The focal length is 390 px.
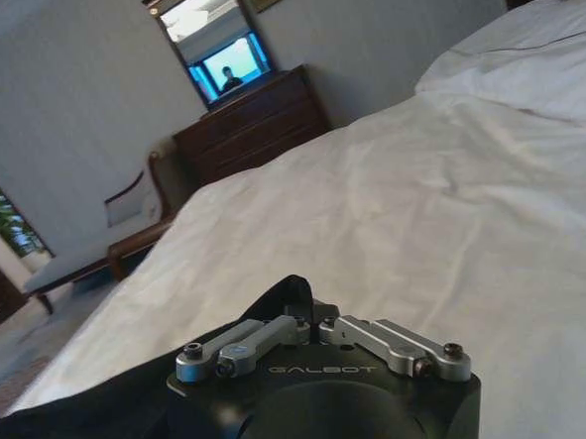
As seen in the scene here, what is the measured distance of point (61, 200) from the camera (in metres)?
3.816

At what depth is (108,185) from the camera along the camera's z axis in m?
3.725

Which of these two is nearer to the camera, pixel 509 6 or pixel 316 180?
pixel 316 180

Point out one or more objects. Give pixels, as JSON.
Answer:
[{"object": "T-shirt", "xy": [86, 416]}]

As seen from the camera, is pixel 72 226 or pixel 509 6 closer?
pixel 509 6

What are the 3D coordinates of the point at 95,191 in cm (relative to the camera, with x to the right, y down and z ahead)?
(-192.8, -27.2, 375.6)

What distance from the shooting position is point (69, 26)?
3187 mm

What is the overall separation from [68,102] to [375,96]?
270.2 cm

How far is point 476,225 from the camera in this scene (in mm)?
493

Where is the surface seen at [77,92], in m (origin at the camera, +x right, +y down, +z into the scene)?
(-1.906, -1.125, 3.398)

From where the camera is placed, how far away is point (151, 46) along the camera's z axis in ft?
10.533

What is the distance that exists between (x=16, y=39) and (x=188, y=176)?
185.8 centimetres

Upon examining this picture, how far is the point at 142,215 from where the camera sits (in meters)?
3.352

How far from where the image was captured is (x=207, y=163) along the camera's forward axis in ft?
10.132

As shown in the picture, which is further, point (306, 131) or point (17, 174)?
point (17, 174)

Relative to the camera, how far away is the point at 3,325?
400.1cm

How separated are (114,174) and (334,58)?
228.6cm

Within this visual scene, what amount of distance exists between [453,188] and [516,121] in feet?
0.804
